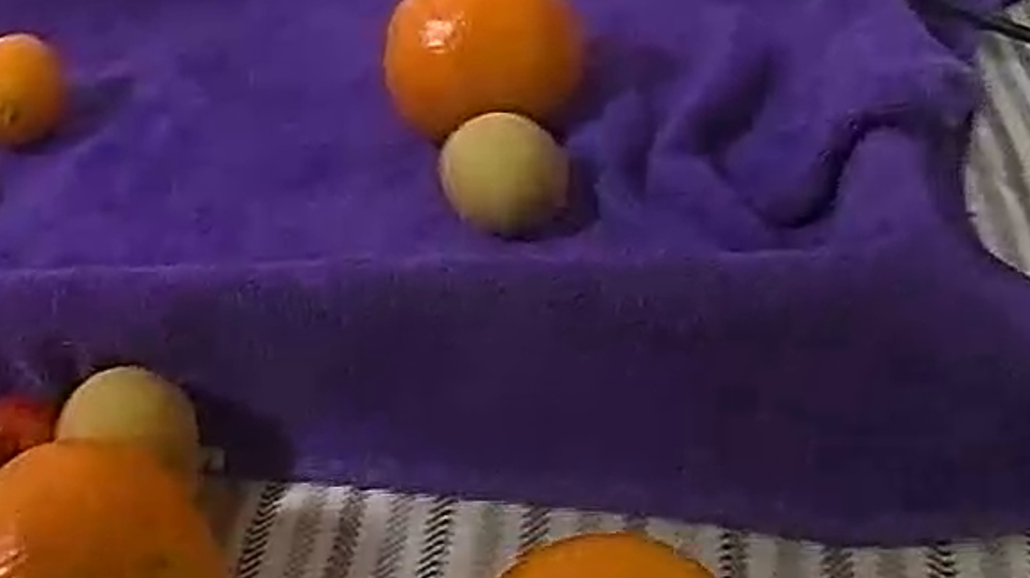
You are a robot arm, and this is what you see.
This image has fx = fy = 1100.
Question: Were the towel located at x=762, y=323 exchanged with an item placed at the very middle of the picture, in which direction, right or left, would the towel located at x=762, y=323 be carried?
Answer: left

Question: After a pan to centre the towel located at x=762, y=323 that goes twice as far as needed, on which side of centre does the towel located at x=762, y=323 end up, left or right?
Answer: left

